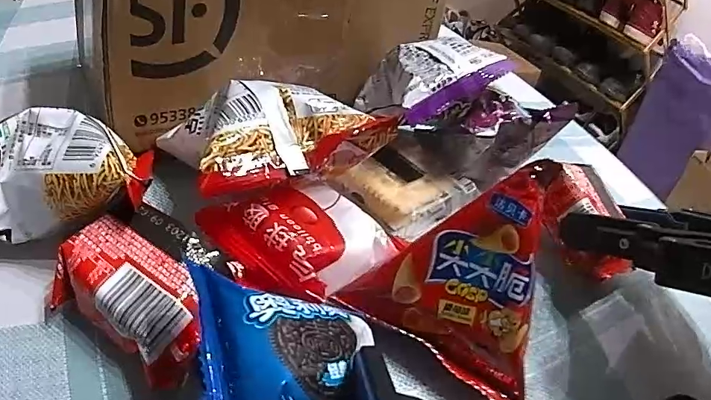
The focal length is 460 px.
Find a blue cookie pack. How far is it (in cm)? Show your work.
Pixel: (274, 357)
Endpoints: (204, 381), (350, 366)
Size in pixels = √((350 - 204)² + (381 - 366)²) = 147 px
Actual size ≈ 3.6 cm
Distance = focal length × actual size / size in pixels = 460 × 3.6 / 147 = 11.3 cm
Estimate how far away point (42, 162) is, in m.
0.152
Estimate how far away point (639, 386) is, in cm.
16.5
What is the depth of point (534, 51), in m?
1.381
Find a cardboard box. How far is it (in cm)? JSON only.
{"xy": [180, 14], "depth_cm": 18.4}
